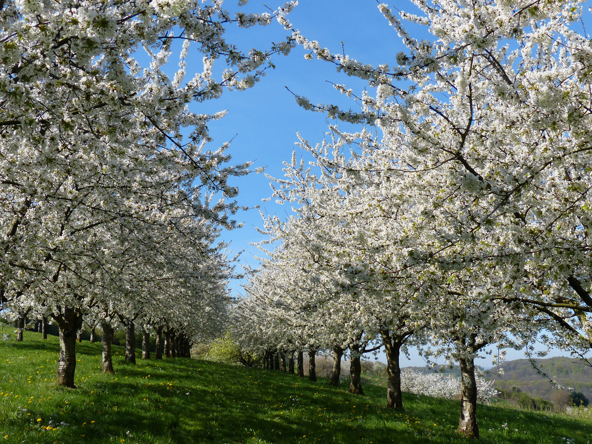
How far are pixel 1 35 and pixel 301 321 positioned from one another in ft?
46.9

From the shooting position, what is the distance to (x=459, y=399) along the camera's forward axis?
26977 mm

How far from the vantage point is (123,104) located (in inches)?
175

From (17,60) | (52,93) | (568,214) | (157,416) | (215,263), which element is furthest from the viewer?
(215,263)

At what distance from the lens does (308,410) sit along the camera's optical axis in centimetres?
1198

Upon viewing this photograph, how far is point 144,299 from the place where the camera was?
31.9 feet

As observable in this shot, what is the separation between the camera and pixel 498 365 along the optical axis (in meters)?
8.58

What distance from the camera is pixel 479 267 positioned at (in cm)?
649

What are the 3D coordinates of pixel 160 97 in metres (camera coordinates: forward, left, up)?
(4.51, 1.70, 1.57)

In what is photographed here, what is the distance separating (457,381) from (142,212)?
37433mm

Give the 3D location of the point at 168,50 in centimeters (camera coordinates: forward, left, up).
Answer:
(521, 185, 250)

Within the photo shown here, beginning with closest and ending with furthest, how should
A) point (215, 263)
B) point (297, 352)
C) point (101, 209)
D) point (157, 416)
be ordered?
point (101, 209)
point (157, 416)
point (215, 263)
point (297, 352)

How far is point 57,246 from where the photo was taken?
7.19m

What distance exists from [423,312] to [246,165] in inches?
210

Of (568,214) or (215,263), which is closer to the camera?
(568,214)

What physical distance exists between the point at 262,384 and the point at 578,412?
69.9ft

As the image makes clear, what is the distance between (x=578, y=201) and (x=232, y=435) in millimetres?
8797

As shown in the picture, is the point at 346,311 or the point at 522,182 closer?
the point at 522,182

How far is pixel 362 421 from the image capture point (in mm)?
10683

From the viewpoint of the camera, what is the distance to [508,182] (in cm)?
475

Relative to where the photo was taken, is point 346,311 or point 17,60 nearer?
point 17,60

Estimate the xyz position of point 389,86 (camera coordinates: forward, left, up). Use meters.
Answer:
(4.85, -1.30, 1.88)

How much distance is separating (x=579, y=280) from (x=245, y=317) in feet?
96.5
